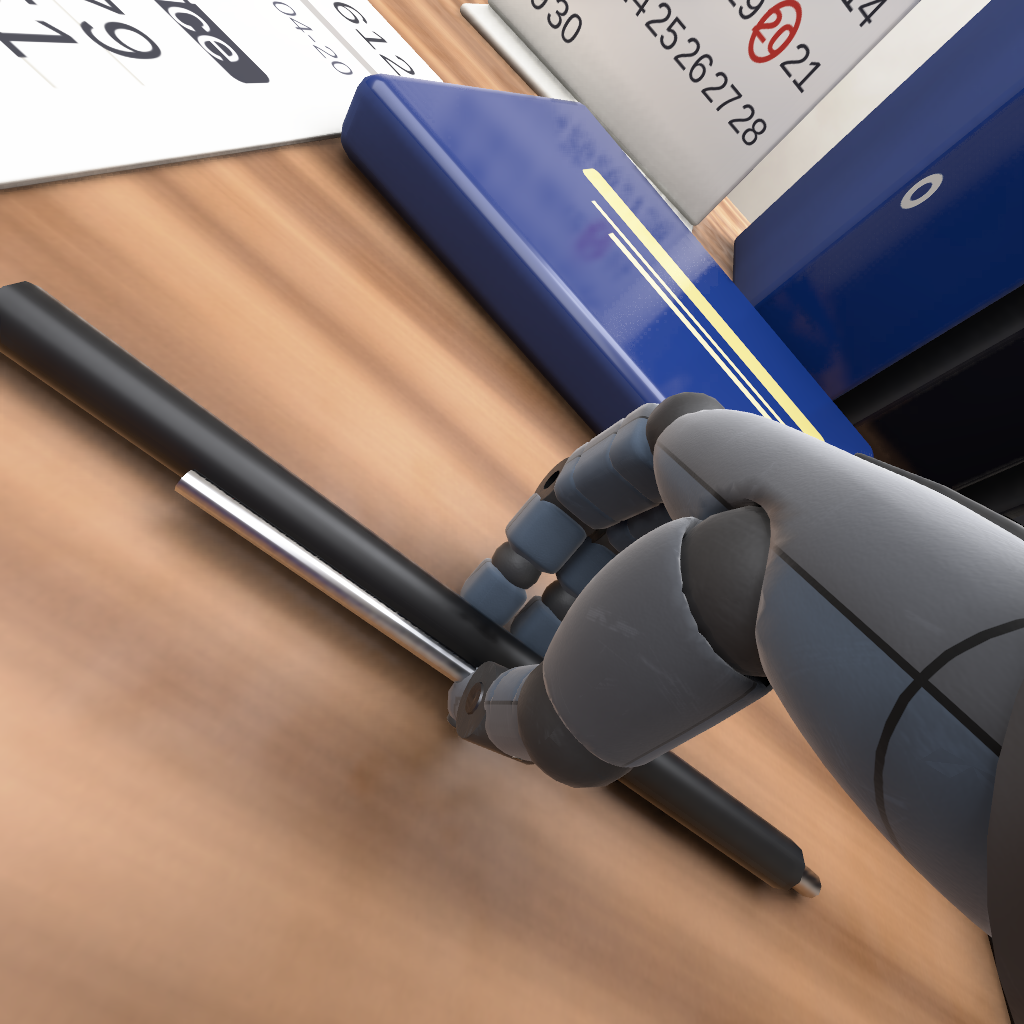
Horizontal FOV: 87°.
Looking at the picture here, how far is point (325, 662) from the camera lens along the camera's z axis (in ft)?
0.424

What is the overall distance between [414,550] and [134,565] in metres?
0.068

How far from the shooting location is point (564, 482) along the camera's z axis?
137mm

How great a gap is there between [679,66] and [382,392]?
452 millimetres

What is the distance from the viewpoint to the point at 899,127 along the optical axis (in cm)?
43.3

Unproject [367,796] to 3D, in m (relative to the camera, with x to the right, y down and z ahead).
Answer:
(-0.032, 0.064, 0.121)

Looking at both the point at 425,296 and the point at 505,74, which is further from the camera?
the point at 505,74

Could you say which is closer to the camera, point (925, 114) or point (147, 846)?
point (147, 846)

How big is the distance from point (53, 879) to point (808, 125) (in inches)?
85.05

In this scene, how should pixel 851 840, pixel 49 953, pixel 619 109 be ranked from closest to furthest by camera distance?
pixel 49 953, pixel 851 840, pixel 619 109

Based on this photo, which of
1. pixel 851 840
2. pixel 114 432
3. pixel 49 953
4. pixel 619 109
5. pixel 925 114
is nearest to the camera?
pixel 49 953

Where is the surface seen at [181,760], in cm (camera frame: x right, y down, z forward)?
(-6.4, 4.8, 10.4)

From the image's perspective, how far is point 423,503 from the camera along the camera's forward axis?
0.170 metres

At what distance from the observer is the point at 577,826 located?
149 millimetres

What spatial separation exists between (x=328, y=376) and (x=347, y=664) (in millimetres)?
91

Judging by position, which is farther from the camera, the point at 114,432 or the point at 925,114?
the point at 925,114

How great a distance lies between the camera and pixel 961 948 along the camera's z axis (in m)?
0.231

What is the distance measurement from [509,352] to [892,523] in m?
0.202

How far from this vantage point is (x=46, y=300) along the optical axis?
4.52 inches

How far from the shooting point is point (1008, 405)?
0.436 m

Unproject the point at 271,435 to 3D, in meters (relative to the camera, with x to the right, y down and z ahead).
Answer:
(-0.066, -0.021, 0.149)

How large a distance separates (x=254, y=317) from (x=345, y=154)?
0.395 ft

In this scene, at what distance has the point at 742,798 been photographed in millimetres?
194
